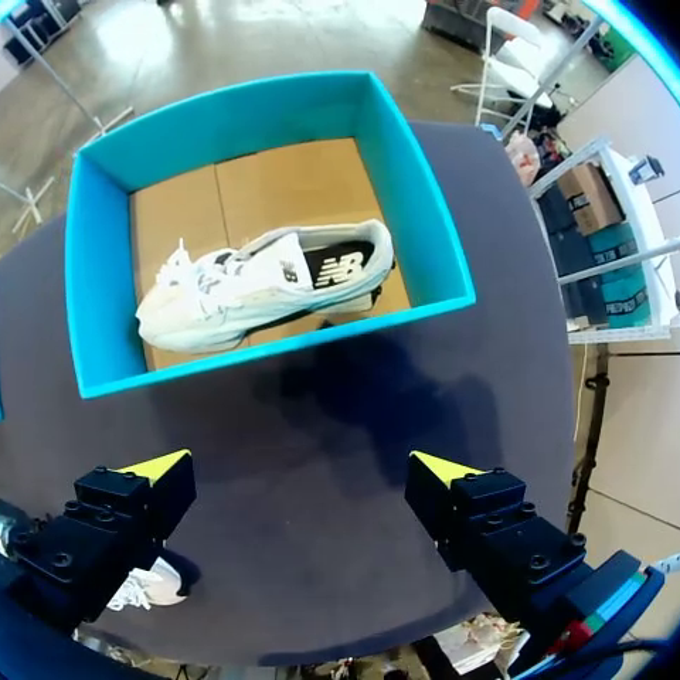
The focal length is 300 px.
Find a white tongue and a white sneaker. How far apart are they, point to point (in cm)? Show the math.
White tongue: at (279, 265), depth ≈ 25.6 cm
White sneaker: at (204, 303), depth ≈ 27.4 cm
Gap in the image plane ≈ 8.0 cm
Depth gap = 27.4 - 25.6 = 1.8 cm
Total distance = sqrt(gap in the image plane^2 + depth gap^2) = sqrt(8.0^2 + 1.8^2) = 8.2 cm
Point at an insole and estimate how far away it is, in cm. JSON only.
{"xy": [336, 262], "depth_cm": 32.2}
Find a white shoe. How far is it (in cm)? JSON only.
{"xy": [157, 581], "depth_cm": 29.6}
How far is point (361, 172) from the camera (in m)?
0.36
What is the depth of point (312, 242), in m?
0.30
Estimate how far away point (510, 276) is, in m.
0.37
